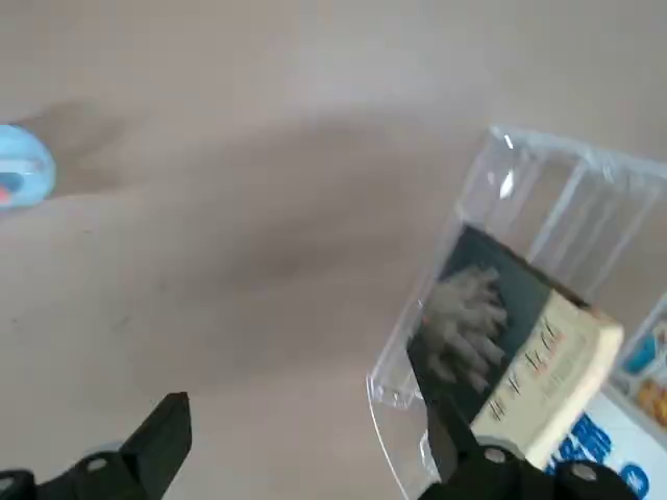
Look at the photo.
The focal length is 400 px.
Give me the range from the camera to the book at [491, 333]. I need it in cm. 32.0 cm.
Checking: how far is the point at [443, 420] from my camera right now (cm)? Roughly 11.5 cm.
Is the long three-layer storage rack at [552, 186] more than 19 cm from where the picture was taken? yep
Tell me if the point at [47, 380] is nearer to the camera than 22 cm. nope
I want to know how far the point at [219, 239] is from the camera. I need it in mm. 436 mm from the camera.
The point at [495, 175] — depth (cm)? Maybe 40.2 cm.
